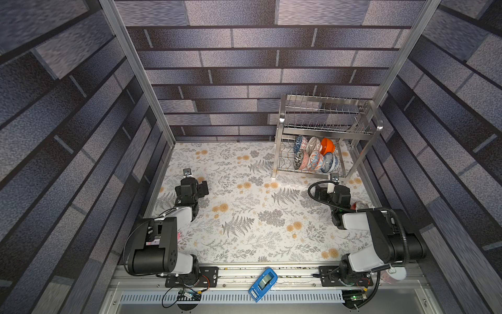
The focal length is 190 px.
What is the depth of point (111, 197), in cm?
74.0
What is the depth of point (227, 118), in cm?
114.0
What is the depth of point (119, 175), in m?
0.780
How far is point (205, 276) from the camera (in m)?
0.752
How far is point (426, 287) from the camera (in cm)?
74.4
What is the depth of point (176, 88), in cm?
98.9
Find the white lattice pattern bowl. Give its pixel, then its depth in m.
(311, 144), 1.158 m
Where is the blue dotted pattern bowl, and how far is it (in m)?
(298, 140), 1.161 m
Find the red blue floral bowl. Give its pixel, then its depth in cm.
(316, 160), 107.6 cm
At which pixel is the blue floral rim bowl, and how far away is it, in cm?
(329, 163), 106.3 cm
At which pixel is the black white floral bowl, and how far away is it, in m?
(298, 156), 1.094 m
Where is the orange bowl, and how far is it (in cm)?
(327, 146), 106.1 cm
